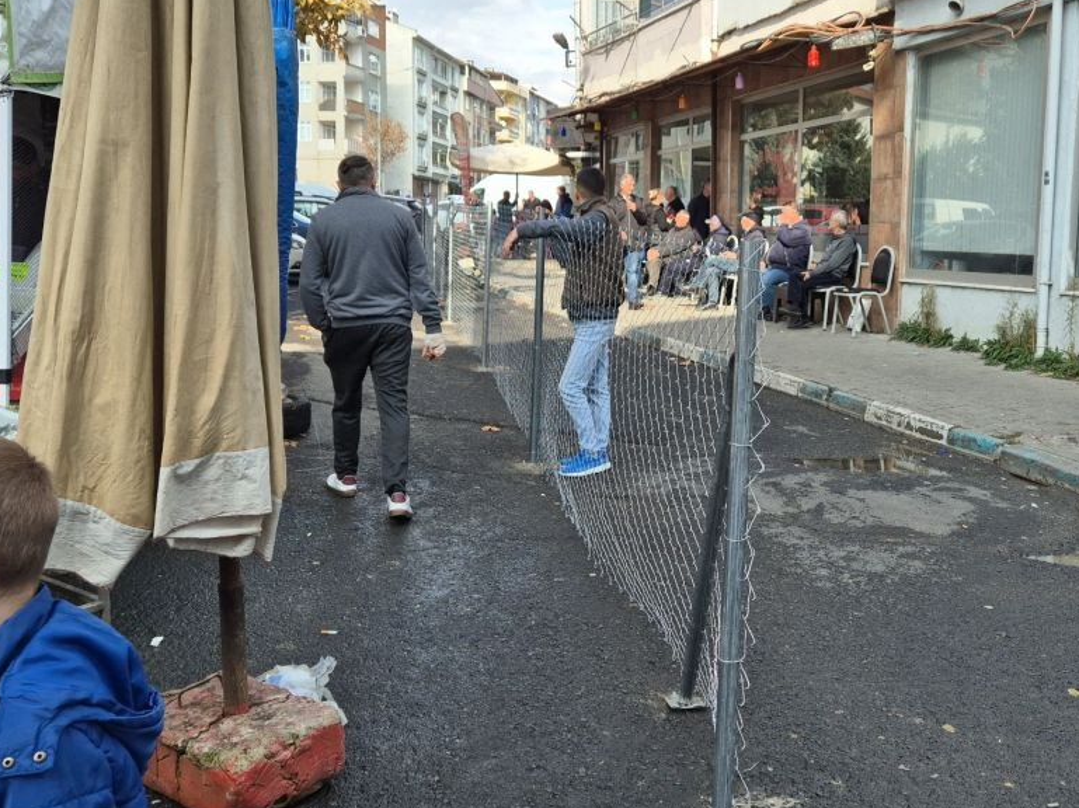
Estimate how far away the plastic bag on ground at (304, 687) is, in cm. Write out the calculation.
Edges: (259, 675), (349, 721)
Real size ~ 31.2 cm
Size in the image = sqrt((349 - 259)**2 + (721 - 675)**2) = 101 px
Focal length ~ 1090 px
Distance from the camera = focal length * real size / size in the image = 1090 * 31.2 / 101 = 336.7 cm
